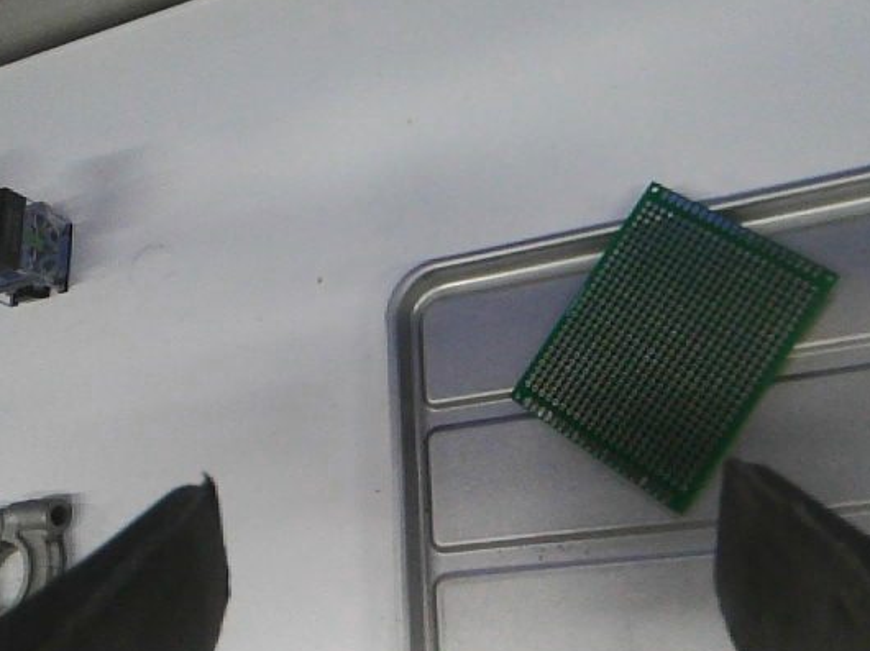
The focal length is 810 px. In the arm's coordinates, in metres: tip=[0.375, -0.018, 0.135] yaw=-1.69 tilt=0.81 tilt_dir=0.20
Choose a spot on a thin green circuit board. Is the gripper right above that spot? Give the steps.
Thin green circuit board: pixel (683, 323)
Spot straight below the gripper: (616, 593)
Offset right in the picture ≈ 0.028 m
Offset up in the picture ≈ 0.075 m
Picture right, in the arm's axes = (cos(yaw), sin(yaw)) = (cos(-1.69), sin(-1.69)) = (-0.119, -0.993)
Picture up, in the arm's axes = (-sin(yaw), cos(yaw)) = (0.993, -0.119)
Move = offset right · picture right + offset up · picture up = 0.028 · (-0.119, -0.993) + 0.075 · (0.993, -0.119) = (0.071, -0.037) m
Goal = tip + move = (0.375, -0.018) + (0.071, -0.037) = (0.446, -0.055) m
Distance to move = √(0.071² + (-0.037)²) = 0.080 m
Lined up (within 0.02 m)? 0.080 ≥ 0.02, so no
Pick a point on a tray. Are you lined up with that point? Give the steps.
Tray: pixel (560, 591)
Spot straight below the gripper: (616, 593)
Offset right in the picture ≈ -0.015 m
Offset up in the picture ≈ 0.001 m
Picture right, in the arm's axes = (cos(yaw), sin(yaw)) = (cos(-1.69), sin(-1.69)) = (-0.119, -0.993)
Picture up, in the arm's axes = (-sin(yaw), cos(yaw)) = (0.993, -0.119)
Move = offset right · picture right + offset up · picture up = -0.015 · (-0.119, -0.993) + 0.001 · (0.993, -0.119) = (0.003, 0.015) m
Goal = tip + move = (0.375, -0.018) + (0.003, 0.015) = (0.378, -0.003) m
Distance to move = √(0.003² + 0.015²) = 0.015 m
Lined up (within 0.02 m)? 0.015 < 0.02, so yes
